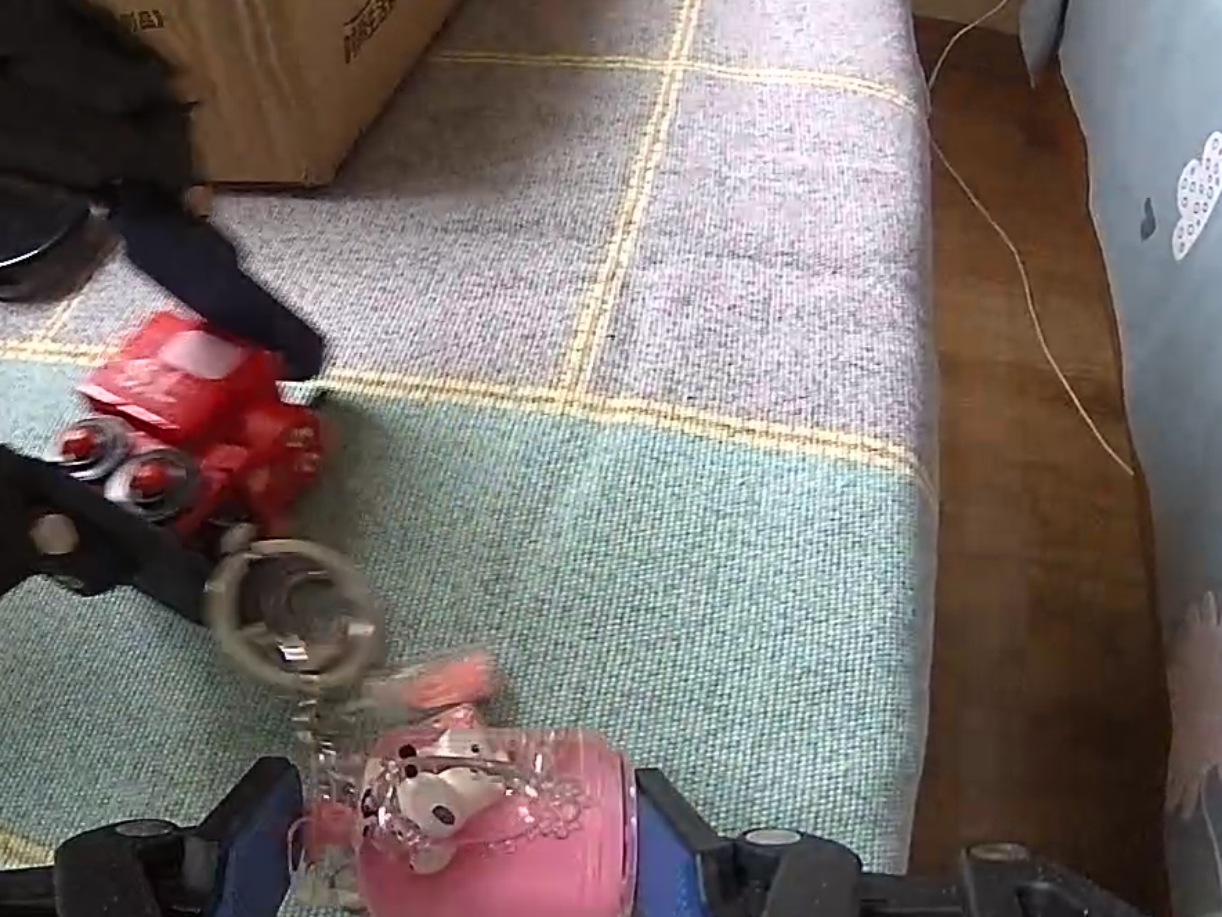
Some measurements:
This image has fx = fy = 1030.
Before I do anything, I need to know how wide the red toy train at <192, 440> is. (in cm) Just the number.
5.0
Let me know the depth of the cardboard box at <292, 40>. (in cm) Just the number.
24.3
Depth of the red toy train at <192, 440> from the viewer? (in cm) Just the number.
19.5
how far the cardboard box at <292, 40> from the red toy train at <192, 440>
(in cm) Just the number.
12.2
